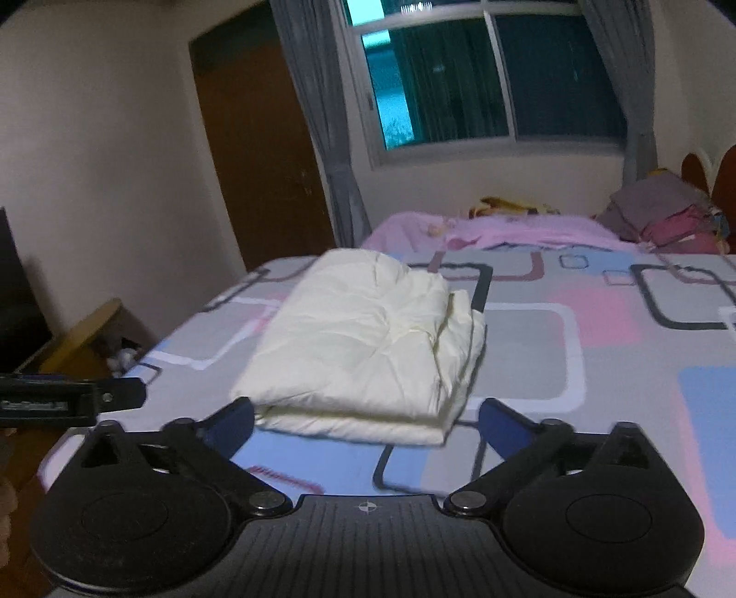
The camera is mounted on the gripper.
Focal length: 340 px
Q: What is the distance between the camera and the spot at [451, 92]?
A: 1.68 m.
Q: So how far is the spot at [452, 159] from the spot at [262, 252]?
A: 1.52 m.
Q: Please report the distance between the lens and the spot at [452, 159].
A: 1.84 m.
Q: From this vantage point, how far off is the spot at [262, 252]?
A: 2.49 m.
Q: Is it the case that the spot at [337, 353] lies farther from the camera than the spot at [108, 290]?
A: No.
